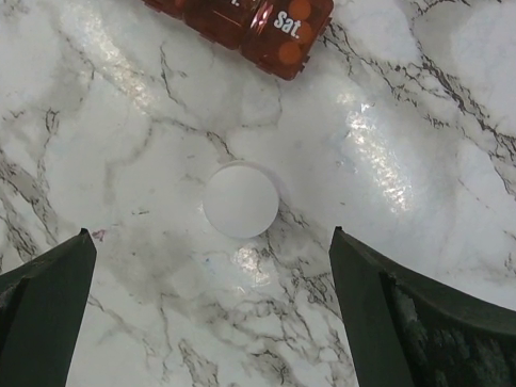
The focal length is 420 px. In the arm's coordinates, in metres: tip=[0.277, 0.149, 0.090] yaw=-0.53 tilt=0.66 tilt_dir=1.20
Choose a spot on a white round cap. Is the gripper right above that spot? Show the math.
White round cap: pixel (240, 197)
Where the gripper would land: (232, 199)
Error right in the picture ≈ 0.004 m
Error up in the picture ≈ 0.001 m
Picture right, in the arm's axes = (cos(yaw), sin(yaw)) = (cos(-0.53), sin(-0.53)) = (0.863, -0.506)
Picture up, in the arm's axes = (-sin(yaw), cos(yaw)) = (0.506, 0.863)
Move = error right × picture right + error up × picture up = 0.004 × (0.863, -0.506) + 0.001 × (0.506, 0.863) = (0.004, -0.001) m
Goal = tip + move = (0.277, 0.149) + (0.004, -0.001) = (0.281, 0.148) m
Length of the move = √(0.004² + (-0.001)²) = 0.004 m
Lined up (within 0.02 m)? 0.004 < 0.02, so yes
